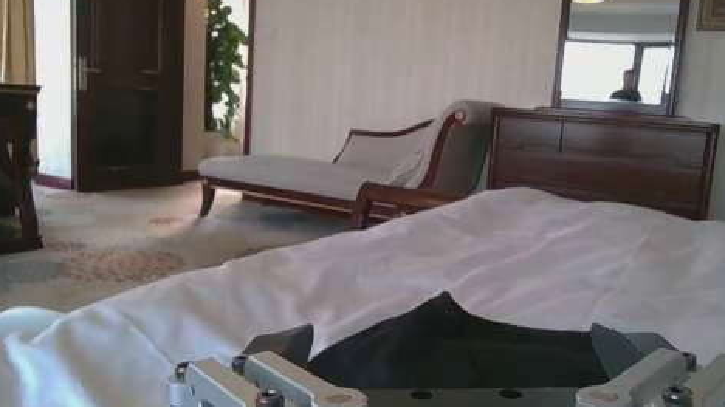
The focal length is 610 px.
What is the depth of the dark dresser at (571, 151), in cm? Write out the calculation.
Physical size: about 109.1 cm
Edges: (491, 140), (711, 172)
Apparent size = sqrt((711 - 491)^2 + (172 - 140)^2) = 222 px
Distance = focal length * physical size / apparent size = 610 * 109.1 / 222 = 299.8 cm
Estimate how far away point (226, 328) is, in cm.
62.2
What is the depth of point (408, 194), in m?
1.94
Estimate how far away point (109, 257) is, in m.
2.82
